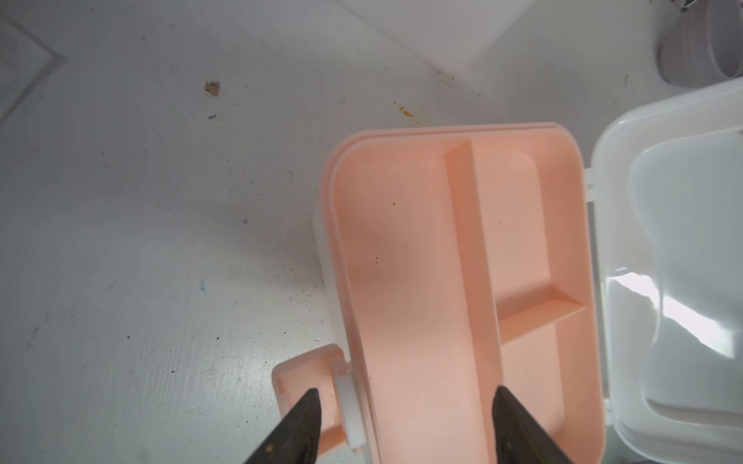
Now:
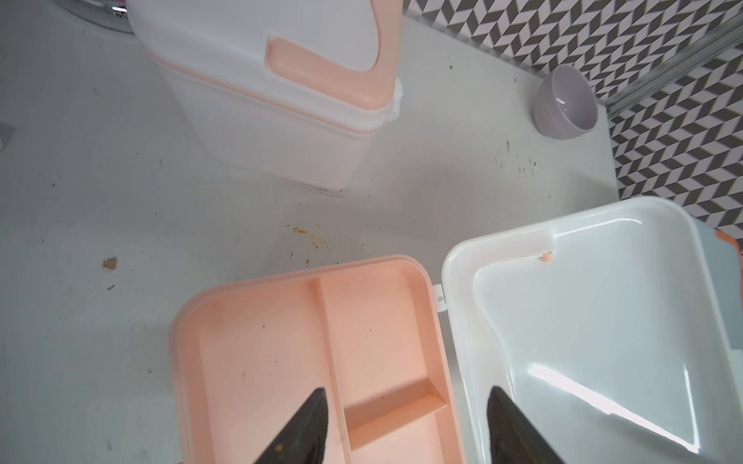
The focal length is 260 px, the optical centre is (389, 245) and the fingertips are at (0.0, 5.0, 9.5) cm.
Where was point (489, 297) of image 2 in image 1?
[646, 187]
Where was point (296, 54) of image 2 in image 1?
out of view
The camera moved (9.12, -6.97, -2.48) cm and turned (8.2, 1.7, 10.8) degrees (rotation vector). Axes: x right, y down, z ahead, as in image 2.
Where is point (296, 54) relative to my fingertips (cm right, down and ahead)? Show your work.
Match in image 1: out of view, so can't triangulate
Depth ≈ 17.1 cm
Right of the camera ≈ -6.2 cm
Down from the camera ≈ -11.9 cm
From the fingertips = (right, down, depth) - fingertips = (-6.2, -11.9, 17.1) - (0.0, 5.0, 9.5) = (-6.2, -16.9, 7.6) cm
Between the fingers? no
